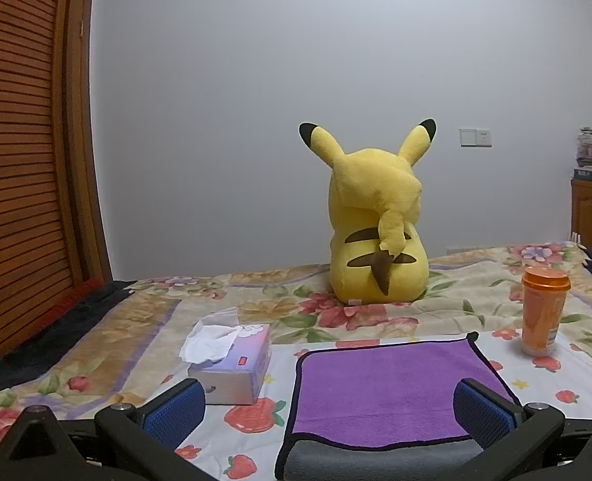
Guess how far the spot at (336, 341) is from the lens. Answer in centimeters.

70.0 cm

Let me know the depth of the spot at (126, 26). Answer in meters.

1.727 m

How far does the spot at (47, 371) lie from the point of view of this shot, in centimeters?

54.8 cm

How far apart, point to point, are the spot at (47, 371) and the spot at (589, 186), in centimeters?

221.1 cm

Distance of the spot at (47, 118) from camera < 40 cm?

no

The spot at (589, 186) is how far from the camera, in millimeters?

1533 mm

